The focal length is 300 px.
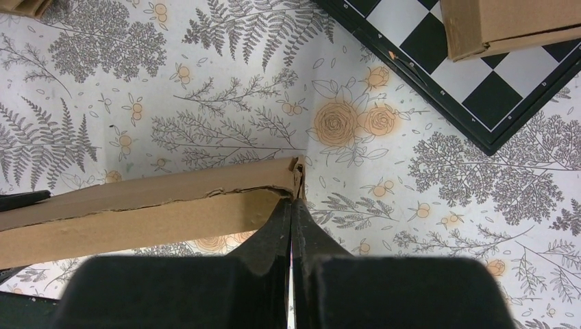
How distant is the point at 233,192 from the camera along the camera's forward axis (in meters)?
0.150

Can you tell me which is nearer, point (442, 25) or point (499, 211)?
point (442, 25)

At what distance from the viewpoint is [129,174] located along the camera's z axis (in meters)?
0.308

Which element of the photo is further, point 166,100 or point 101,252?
point 166,100

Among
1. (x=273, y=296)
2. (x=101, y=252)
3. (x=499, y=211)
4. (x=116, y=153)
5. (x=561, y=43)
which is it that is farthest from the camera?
(x=116, y=153)

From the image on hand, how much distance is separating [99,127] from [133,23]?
0.109 m

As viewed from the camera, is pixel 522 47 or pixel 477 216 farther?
pixel 477 216

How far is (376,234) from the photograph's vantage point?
29.5 cm

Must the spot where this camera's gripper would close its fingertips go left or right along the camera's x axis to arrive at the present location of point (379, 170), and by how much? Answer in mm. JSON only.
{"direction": "right", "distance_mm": 84}

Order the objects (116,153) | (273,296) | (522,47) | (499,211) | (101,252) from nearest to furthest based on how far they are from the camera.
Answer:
(273,296) → (101,252) → (522,47) → (499,211) → (116,153)

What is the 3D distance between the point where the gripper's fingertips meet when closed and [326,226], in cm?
15.8

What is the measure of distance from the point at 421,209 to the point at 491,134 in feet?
0.294

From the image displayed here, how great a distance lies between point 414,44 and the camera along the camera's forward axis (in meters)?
0.242

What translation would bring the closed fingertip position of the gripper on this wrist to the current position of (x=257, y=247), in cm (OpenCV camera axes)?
(-0.9, 0.4, -6.5)

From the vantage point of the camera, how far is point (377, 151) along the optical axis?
0.921 feet

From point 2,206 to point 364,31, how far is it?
11.30 inches

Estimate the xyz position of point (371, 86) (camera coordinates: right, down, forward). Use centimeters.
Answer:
(7.1, -7.5, 27.0)

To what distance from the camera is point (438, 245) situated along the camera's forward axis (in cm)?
29.2

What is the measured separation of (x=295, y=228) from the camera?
10.2 cm

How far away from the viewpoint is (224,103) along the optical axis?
285 mm

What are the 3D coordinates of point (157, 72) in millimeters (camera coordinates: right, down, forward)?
(-131, -92, 285)

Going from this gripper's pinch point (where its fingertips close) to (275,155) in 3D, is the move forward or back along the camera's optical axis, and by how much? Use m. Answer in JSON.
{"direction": "forward", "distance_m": 0.141}

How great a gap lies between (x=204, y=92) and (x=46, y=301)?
0.314 m

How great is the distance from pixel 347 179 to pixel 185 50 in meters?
0.198

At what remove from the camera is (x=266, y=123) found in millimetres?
285

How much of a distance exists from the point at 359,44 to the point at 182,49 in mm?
165

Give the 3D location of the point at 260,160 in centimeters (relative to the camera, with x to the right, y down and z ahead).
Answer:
(-3.2, -0.8, 29.2)
